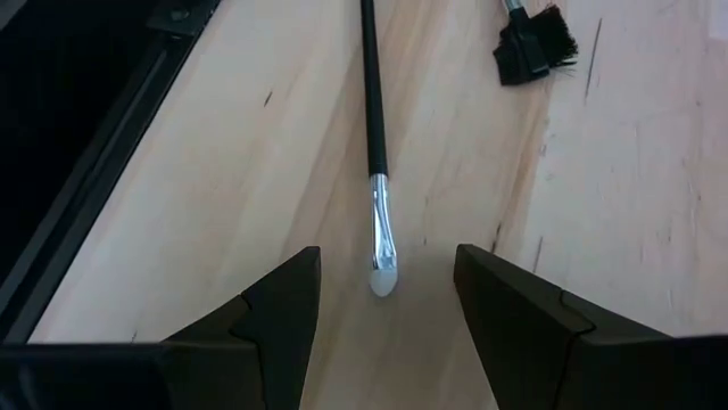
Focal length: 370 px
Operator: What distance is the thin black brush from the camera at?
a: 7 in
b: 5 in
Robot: b
